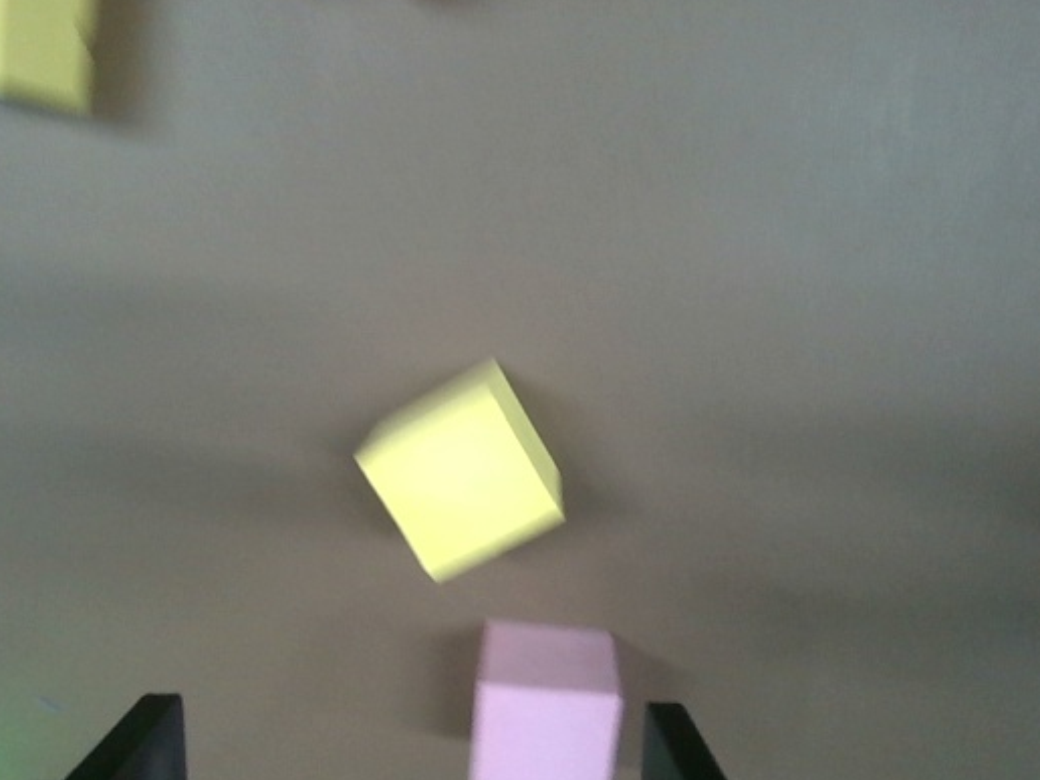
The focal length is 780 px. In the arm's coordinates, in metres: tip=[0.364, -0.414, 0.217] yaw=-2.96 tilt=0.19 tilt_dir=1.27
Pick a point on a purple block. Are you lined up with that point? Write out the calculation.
Purple block: pixel (549, 698)
Going straight down, the gripper lands at: (474, 495)
Error right in the image ≈ 0.031 m
Error up in the image ≈ -0.095 m
Image right, in the arm's axes = (cos(yaw), sin(yaw)) = (cos(-2.96), sin(-2.96)) = (-0.984, -0.181)
Image up, in the arm's axes = (-sin(yaw), cos(yaw)) = (0.181, -0.984)
Move = error right * image right + error up * image up = 0.031 * (-0.984, -0.181) + (-0.095) * (0.181, -0.984) = (-0.048, 0.088) m
New position = tip + move = (0.364, -0.414) + (-0.048, 0.088) = (0.316, -0.326) m
Distance to move = sqrt((-0.048)^2 + 0.088^2) = 0.100 m
Lined up (within 0.02 m)? 0.100 >= 0.02, so no
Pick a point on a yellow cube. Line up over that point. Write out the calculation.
Yellow cube: pixel (460, 466)
Going straight down, the gripper lands at: (474, 495)
Error right in the image ≈ -0.006 m
Error up in the image ≈ 0.012 m
Image right, in the arm's axes = (cos(yaw), sin(yaw)) = (cos(-2.96), sin(-2.96)) = (-0.984, -0.181)
Image up, in the arm's axes = (-sin(yaw), cos(yaw)) = (0.181, -0.984)
Move = error right * image right + error up * image up = -0.006 * (-0.984, -0.181) + 0.012 * (0.181, -0.984) = (0.008, -0.011) m
New position = tip + move = (0.364, -0.414) + (0.008, -0.011) = (0.372, -0.425) m
Distance to move = sqrt(0.008^2 + (-0.011)^2) = 0.014 m
Lined up to begin with (within 0.02 m)? 0.014 < 0.02, so yes
